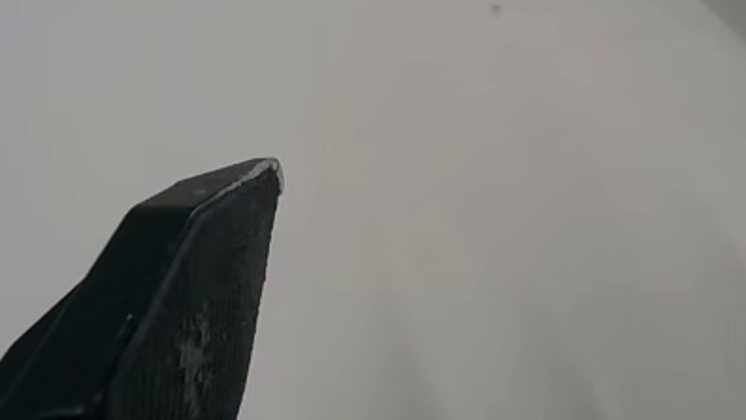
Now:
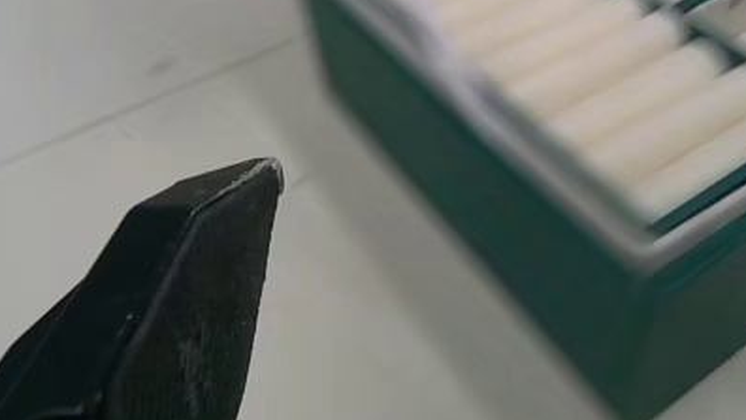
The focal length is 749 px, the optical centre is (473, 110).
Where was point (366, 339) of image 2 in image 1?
[712, 63]
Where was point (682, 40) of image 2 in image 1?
out of view
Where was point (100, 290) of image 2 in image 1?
on the gripper
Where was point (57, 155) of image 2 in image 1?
out of view
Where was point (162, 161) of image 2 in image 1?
out of view
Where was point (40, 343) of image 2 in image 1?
on the gripper
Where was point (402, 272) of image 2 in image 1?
[742, 17]
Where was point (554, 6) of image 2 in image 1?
out of view
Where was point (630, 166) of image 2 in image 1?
out of view
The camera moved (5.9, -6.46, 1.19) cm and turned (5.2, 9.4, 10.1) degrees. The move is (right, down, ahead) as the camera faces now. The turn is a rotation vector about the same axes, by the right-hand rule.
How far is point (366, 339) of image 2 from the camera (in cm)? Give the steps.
In image 1: (712, 63)
Lens distortion: small
With the camera's turn undone = (712, 63) rotated by (-5.2, -9.4, -10.1) degrees = (577, 102)
Shift in y = 102 − 339 = -237 px
Pixels from centre = 102 − 110 = -8 px
Depth = (focal length × move down − pixels from centre × move ahead) ÷ shift = (749 × (-6.46) − (-8) × 1.19) ÷ (-237) = (-4838.54 − (-9.52)) ÷ (-237) = -4829.02 ÷ (-237) = 20.4 cm
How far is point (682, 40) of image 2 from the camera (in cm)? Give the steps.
In image 1: out of view, so can't triangulate
Estimated depth ≈ 20.5 cm
